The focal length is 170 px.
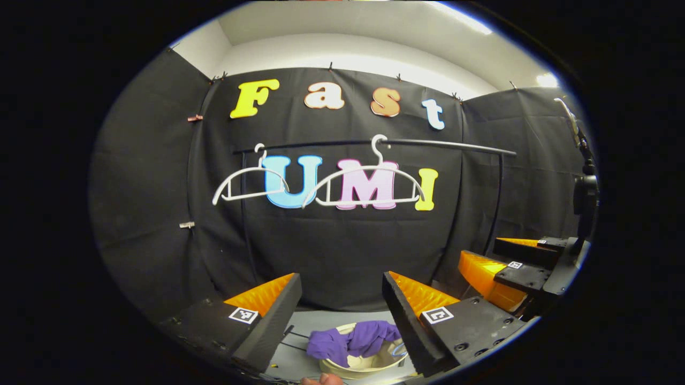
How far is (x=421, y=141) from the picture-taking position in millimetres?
380

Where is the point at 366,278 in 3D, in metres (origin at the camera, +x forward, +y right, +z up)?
(0.989, 0.158, -0.620)

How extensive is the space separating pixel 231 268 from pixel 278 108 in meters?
1.177

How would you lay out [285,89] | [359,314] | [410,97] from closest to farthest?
1. [285,89]
2. [410,97]
3. [359,314]

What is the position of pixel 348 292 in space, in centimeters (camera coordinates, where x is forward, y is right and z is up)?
(99.6, 4.1, -75.7)

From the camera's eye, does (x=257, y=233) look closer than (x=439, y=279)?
Yes

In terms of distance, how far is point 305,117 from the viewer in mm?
862

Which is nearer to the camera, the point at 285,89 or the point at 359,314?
the point at 285,89

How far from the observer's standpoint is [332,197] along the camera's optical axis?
0.911m

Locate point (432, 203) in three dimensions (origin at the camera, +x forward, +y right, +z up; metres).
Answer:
(0.979, 0.572, -0.062)

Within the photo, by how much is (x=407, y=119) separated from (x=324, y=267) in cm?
116.9

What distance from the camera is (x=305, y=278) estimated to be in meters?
0.949

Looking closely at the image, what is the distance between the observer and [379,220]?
37.45 inches

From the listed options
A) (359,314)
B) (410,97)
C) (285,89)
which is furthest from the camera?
(359,314)

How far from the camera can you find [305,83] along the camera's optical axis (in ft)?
2.735

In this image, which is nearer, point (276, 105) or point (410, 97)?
point (276, 105)

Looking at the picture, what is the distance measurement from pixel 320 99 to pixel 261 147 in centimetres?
58.9

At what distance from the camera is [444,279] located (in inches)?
40.44

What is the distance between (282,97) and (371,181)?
0.781 metres

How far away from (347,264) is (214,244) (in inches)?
34.05

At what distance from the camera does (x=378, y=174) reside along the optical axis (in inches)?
36.50

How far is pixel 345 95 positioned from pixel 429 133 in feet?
1.994

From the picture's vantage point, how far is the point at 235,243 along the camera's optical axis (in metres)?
0.866
